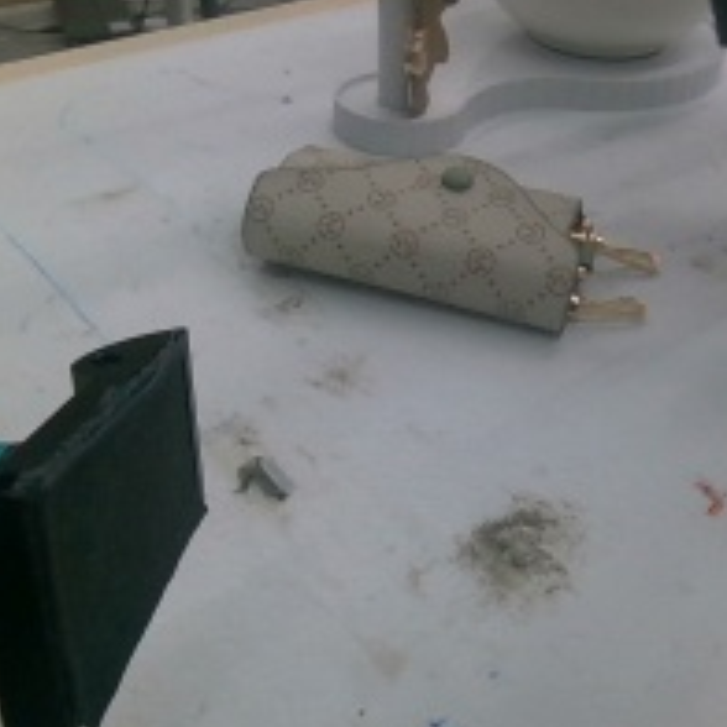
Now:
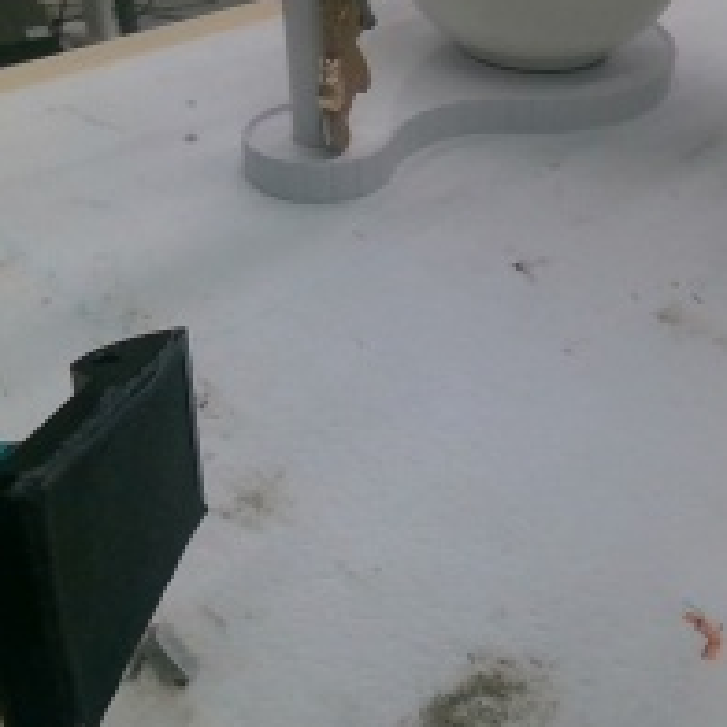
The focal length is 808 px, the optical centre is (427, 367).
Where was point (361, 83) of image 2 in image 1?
[441, 55]
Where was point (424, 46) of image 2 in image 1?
[498, 32]
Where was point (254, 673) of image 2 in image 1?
[338, 495]
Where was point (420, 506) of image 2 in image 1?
[478, 390]
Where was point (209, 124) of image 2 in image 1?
[303, 89]
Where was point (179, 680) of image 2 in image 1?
[279, 494]
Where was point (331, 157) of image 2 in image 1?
[412, 117]
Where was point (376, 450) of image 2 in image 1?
[442, 347]
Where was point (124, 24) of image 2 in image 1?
[205, 19]
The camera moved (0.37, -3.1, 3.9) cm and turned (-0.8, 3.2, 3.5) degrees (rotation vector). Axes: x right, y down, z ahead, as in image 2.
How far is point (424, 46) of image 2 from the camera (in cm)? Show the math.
In image 1: (498, 32)
Lens distortion: small
Corrected for the turn = (498, 32) rotated by (0.8, -3.2, -3.5) degrees = (432, 17)
Parallax in y = 17 - 46 = -29 px
Pixels from centre = 17 - 367 = -350 px
Depth = (focal length * move down - pixels from centre * move ahead) / parallax = (808 * (-3.1) - (-350) * 3.9) / (-29) = (-2504.8 - (-1365)) / (-29) = -1139.8 / (-29) = 39.3 cm
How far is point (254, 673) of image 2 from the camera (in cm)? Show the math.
In image 1: (338, 495)
Lens distortion: small
Corrected for the turn = (338, 495) rotated by (0.8, -3.2, -3.5) degrees = (300, 491)
Parallax in y = 491 - 673 = -182 px
Pixels from centre = 491 - 367 = 124 px
Depth = (focal length * move down - pixels from centre * move ahead) / parallax = (808 * (-3.1) - 124 * 3.9) / (-182) = (-2504.8 - 483.6) / (-182) = -2988.4 / (-182) = 16.4 cm
